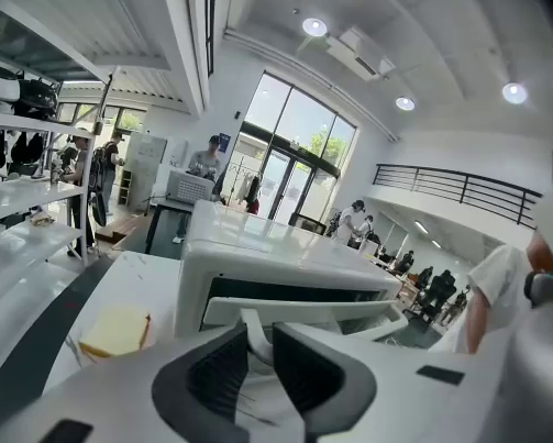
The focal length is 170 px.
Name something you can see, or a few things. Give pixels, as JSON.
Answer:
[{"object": "door handle", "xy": [302, 312]}]

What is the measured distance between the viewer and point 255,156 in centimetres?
458.8

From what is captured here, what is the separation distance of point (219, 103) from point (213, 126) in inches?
25.65

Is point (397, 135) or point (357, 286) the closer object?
point (357, 286)

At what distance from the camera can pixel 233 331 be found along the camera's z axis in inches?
3.28

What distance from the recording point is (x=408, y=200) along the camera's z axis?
14.143 ft

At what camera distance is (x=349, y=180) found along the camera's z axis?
5.300 m

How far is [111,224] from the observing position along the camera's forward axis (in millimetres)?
2009

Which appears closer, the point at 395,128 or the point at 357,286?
the point at 357,286

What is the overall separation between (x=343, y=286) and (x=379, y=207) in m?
6.822

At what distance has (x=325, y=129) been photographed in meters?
5.083

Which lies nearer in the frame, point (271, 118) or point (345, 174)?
point (271, 118)

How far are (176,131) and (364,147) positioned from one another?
18.701 feet

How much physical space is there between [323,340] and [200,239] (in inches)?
5.04

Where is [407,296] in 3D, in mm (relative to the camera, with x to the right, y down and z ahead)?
(3847, 2033, 3876)

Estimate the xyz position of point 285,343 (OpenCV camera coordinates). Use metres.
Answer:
(0.007, 0.072, 0.083)

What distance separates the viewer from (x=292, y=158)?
5.020 m

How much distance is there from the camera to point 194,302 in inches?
5.15
